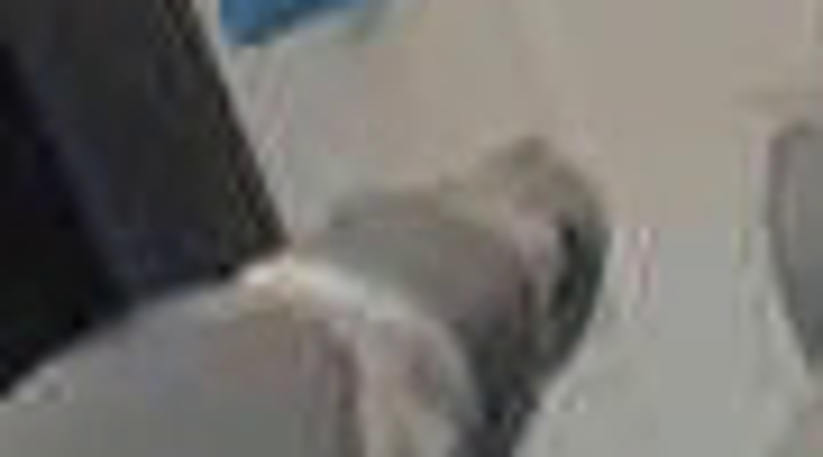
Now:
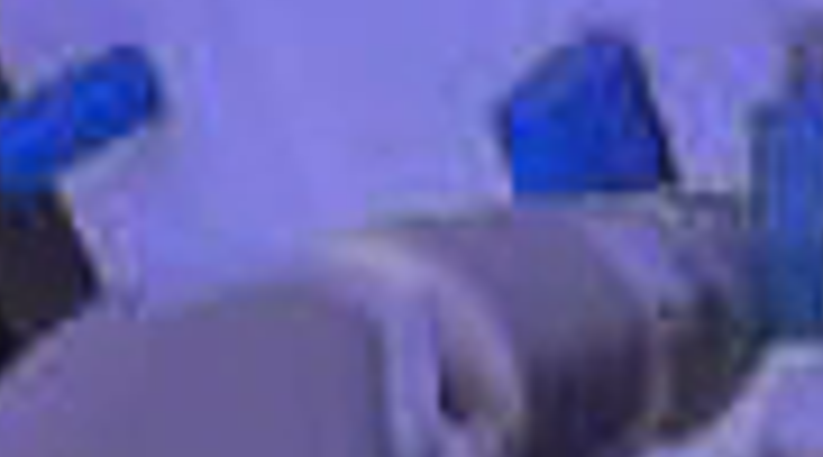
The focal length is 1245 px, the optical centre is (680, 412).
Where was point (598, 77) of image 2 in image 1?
out of view
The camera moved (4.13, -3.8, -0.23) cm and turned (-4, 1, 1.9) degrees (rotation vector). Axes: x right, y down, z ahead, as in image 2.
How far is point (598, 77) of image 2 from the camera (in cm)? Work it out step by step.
Match in image 1: out of view, so can't triangulate
Depth by eye ≈ 15.8 cm
